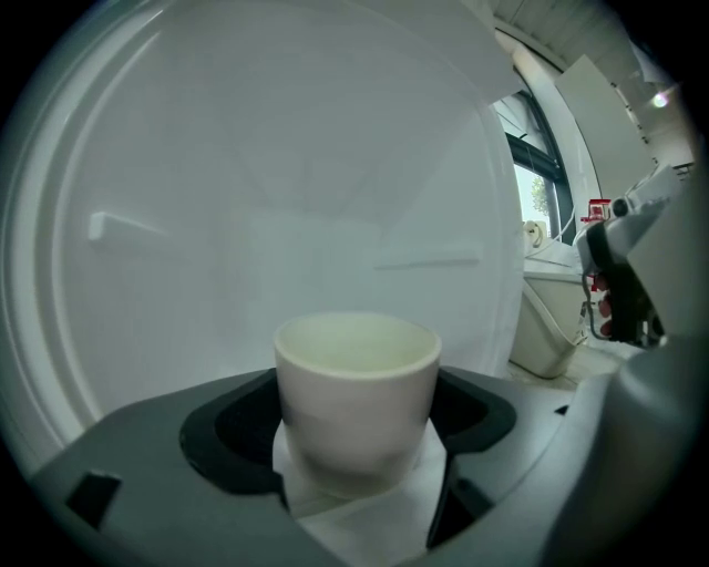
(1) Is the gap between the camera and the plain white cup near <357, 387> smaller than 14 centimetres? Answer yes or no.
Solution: yes
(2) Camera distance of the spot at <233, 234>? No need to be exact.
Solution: 17 centimetres
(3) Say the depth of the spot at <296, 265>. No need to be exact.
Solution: 21 centimetres
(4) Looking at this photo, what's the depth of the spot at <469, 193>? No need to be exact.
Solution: 13 centimetres
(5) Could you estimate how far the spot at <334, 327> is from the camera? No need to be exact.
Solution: 12 centimetres
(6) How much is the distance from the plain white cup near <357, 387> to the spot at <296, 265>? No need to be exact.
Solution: 17 centimetres
